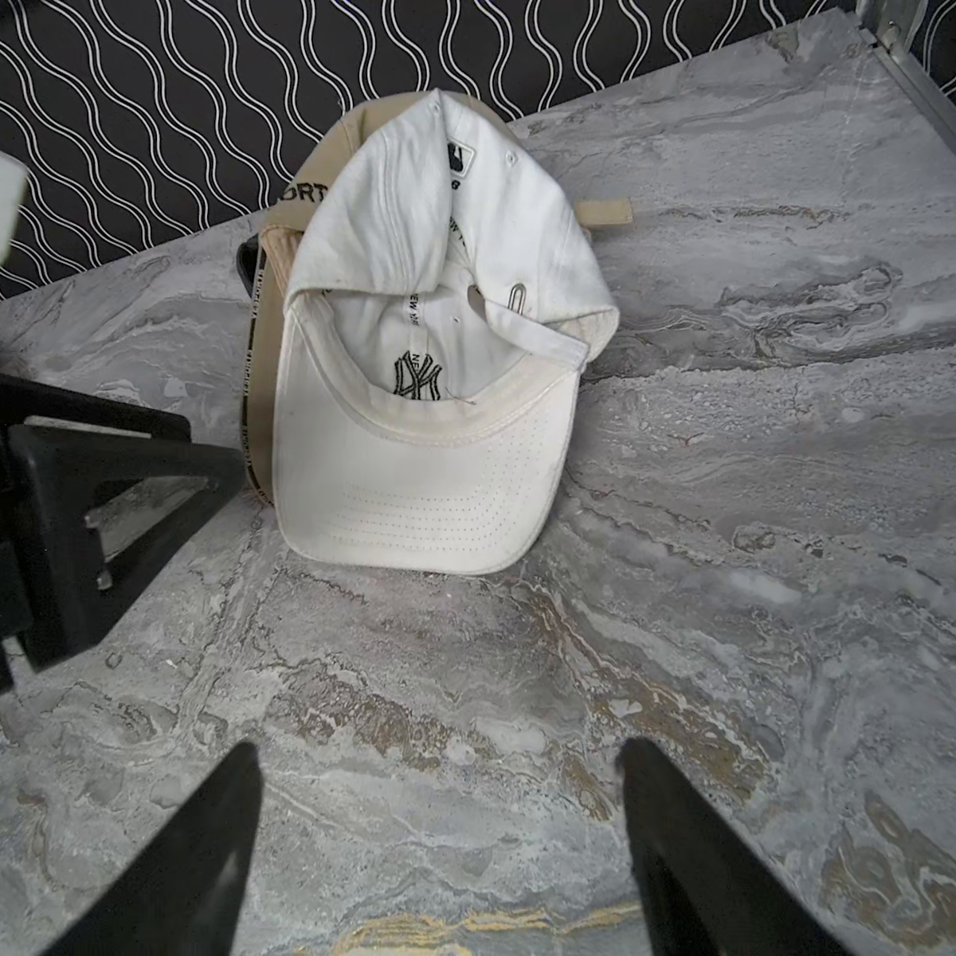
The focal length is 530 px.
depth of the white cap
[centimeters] 36.4 cm.
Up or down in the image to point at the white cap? Up.
